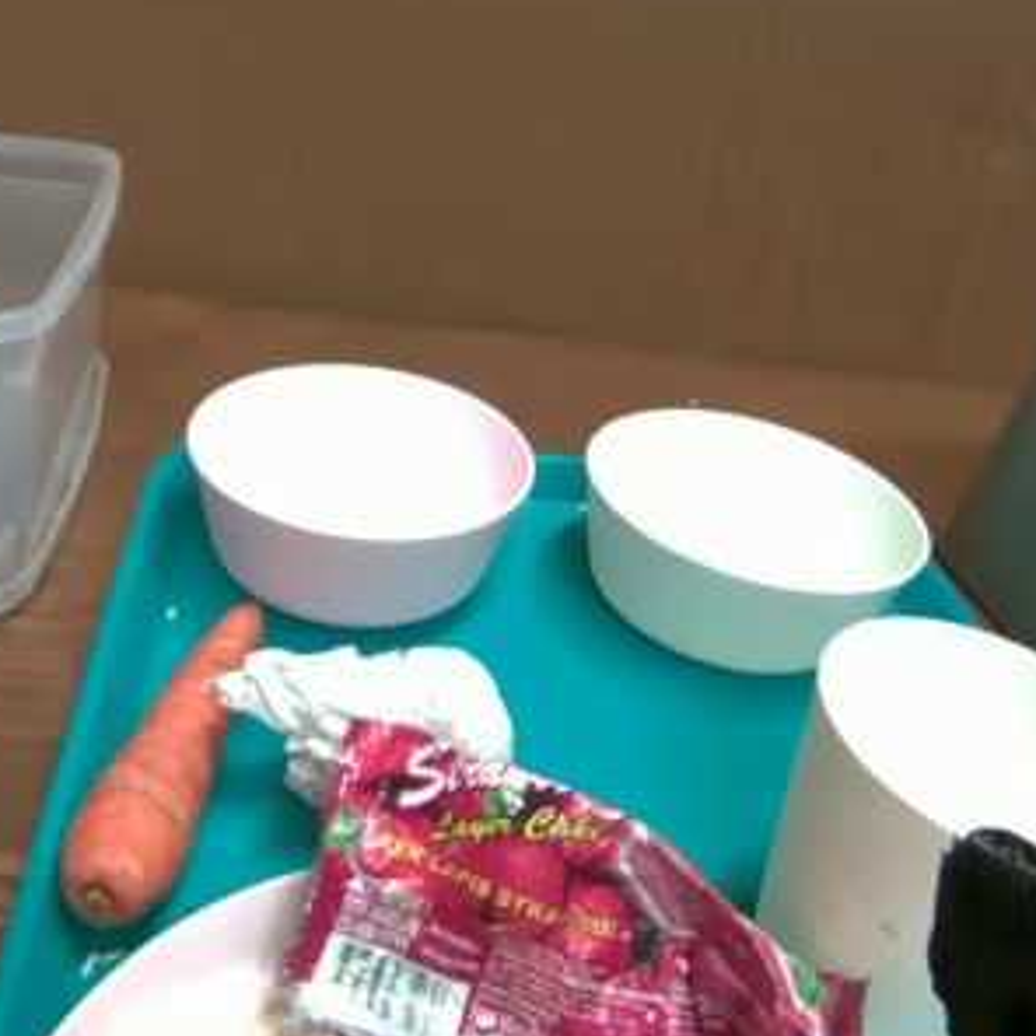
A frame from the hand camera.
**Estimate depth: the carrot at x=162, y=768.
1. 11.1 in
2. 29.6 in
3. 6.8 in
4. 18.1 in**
1.

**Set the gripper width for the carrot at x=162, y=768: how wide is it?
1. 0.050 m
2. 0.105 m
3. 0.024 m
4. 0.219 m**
3.

